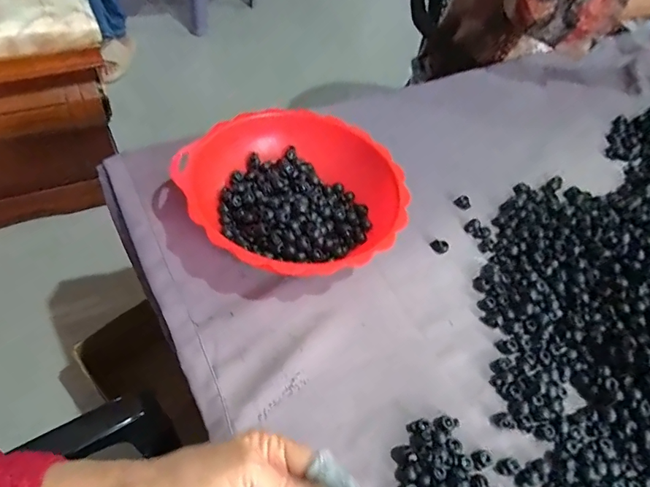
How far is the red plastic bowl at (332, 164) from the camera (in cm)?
52.8
